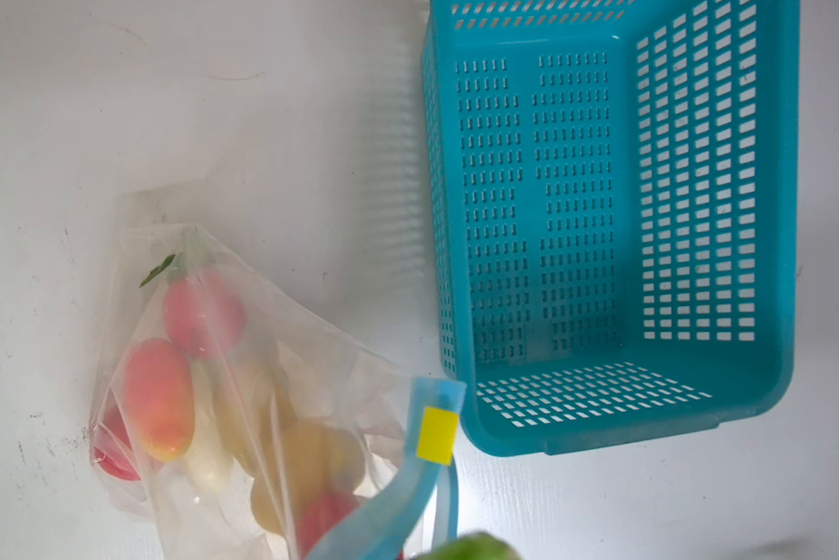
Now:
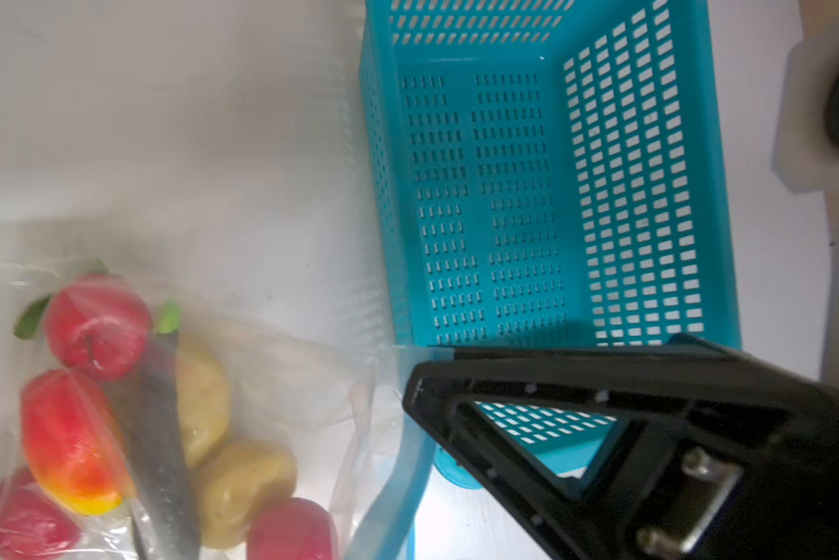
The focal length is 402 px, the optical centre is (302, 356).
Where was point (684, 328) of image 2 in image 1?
[735, 321]
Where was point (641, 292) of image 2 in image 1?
[694, 283]
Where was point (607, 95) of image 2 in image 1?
[680, 78]
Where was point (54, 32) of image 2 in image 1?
[148, 29]
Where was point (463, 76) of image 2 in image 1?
[527, 59]
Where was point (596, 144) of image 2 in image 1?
[663, 129]
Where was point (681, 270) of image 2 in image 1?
[738, 263]
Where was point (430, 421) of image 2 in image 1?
moved
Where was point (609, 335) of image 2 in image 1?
[657, 324]
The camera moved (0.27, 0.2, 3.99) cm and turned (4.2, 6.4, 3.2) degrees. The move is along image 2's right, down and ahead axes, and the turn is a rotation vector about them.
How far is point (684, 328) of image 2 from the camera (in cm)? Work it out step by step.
Same point in image 1: (735, 321)
Lens distortion: small
With the camera's turn undone = (735, 321) rotated by (-4.2, -6.4, -3.2) degrees = (645, 332)
Disparity in x = 645 - 684 = -39 px
Pixels from centre = 645 - 302 = 343 px
Depth = (focal length * move right - pixels from centre * move ahead) / disparity = (402 * 0.27 - 343 * 3.99) / (-39) = (108.54 - 1368.57) / (-39) = -1260.03 / (-39) = 32.3 cm
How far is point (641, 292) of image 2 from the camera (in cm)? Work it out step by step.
Same point in image 1: (694, 283)
Lens distortion: small
With the camera's turn undone = (694, 283) rotated by (-4.2, -6.4, -3.2) degrees = (608, 300)
Disparity in x = 608 - 641 = -33 px
Pixels from centre = 608 - 302 = 306 px
Depth = (focal length * move right - pixels from centre * move ahead) / disparity = (402 * 0.27 - 306 * 3.99) / (-33) = (108.54 - 1220.94) / (-33) = -1112.4 / (-33) = 33.7 cm
